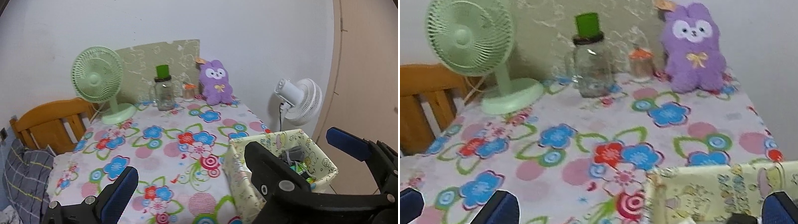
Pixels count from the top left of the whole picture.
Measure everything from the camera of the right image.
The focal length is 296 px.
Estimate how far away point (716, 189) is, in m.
0.291
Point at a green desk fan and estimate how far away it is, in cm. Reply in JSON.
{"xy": [474, 39], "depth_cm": 51.1}
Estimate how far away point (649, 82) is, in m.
0.715
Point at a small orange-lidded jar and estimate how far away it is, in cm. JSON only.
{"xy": [641, 64], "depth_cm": 69.1}
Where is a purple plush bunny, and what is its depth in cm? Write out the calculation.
Pixel: (694, 52)
Opposite edges: (664, 52), (719, 46)
Apparent size = sqrt((719 - 664)^2 + (52 - 46)^2) = 55 px
Physical size: about 12.6 cm
Distance from the camera = focal length * physical size / apparent size = 296 * 12.6 / 55 = 67.8 cm
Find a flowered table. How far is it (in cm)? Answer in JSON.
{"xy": [565, 165], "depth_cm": 46.3}
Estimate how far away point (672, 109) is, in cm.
58.9
